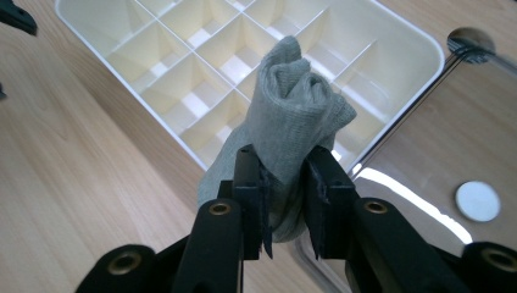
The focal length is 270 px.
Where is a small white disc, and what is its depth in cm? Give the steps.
Position in the image: (478, 200)
Edges: (455, 201), (499, 201)
Span in the image = 499 - 455 = 44 px
Actual span ≈ 3.8 cm
Distance from the camera = focal length * actual span / span in the image = 270 * 3.8 / 44 = 23.3 cm
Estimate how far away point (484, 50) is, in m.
0.29
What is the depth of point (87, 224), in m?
0.25
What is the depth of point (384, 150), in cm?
25.9
